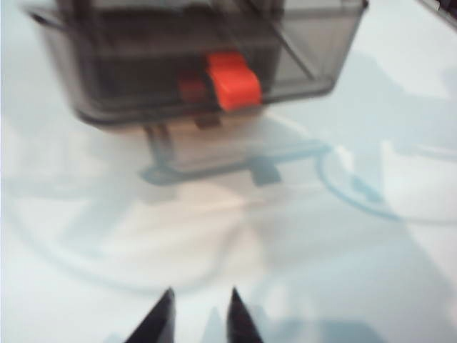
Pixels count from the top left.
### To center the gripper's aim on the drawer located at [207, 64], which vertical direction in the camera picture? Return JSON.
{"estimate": "up"}

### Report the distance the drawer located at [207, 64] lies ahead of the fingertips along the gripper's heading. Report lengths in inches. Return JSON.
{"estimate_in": 3.3}

